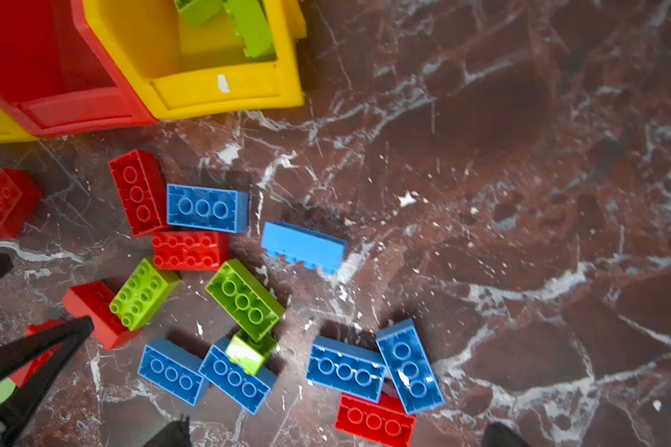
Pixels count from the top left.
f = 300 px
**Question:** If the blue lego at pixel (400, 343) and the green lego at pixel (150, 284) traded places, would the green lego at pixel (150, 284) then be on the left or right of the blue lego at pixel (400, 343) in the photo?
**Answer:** right

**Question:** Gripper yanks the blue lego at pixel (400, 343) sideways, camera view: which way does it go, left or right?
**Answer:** left

